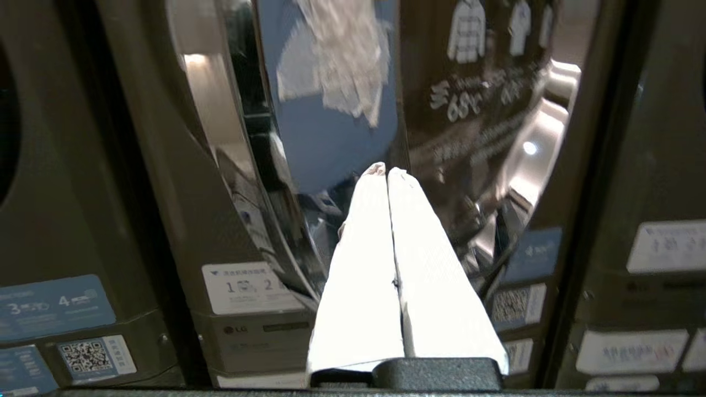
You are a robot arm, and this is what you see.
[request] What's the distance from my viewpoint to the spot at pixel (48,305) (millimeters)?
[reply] about 537 millimeters
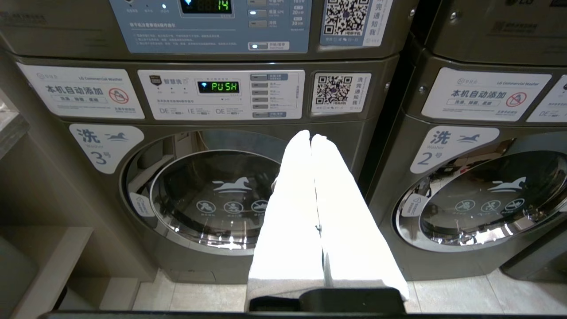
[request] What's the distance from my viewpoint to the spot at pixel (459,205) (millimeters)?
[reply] about 822 millimeters
